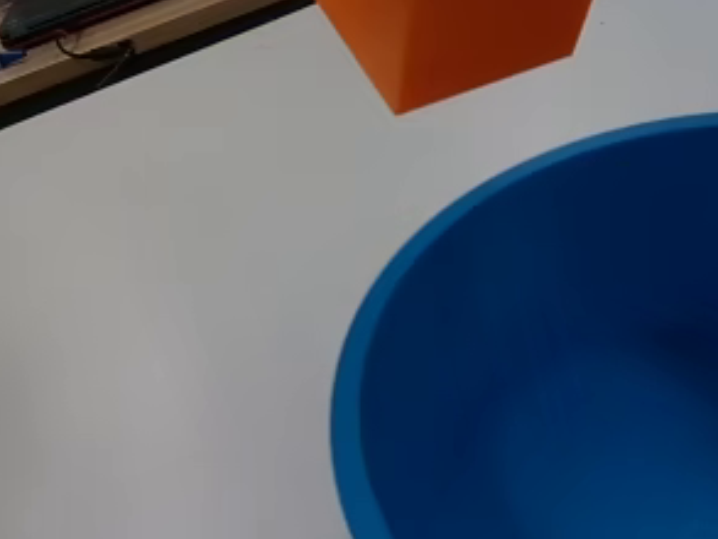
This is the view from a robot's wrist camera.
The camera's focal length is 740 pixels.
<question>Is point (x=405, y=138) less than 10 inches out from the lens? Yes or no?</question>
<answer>No</answer>
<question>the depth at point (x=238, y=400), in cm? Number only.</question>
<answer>31.5</answer>
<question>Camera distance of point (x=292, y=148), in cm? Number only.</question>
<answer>45.6</answer>
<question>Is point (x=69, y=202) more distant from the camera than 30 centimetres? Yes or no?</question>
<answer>Yes</answer>
